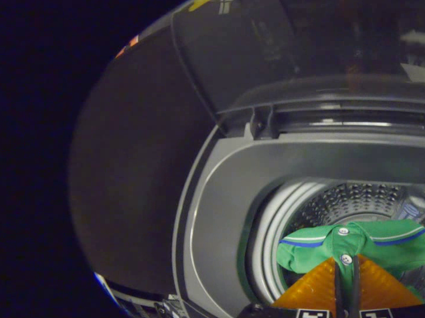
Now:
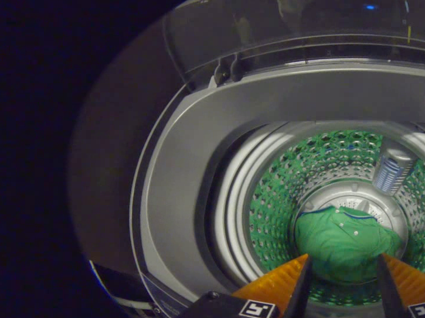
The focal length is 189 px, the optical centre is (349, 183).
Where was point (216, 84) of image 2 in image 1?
[251, 135]
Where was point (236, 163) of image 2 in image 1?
[273, 207]
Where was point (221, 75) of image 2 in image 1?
[257, 126]
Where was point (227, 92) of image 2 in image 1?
[264, 147]
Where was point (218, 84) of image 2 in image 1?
[255, 136]
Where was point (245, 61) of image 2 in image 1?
[281, 114]
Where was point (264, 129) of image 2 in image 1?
[299, 178]
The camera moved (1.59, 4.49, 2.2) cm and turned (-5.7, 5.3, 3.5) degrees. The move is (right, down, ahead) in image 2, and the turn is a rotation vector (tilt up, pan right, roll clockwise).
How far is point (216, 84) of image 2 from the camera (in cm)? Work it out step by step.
Same point in image 1: (251, 135)
Lens distortion: too large to triangulate
Depth ≈ 11.2 cm
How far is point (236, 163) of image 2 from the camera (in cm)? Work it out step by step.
Same point in image 1: (273, 207)
Lens distortion: too large to triangulate
Depth ≈ 17.4 cm
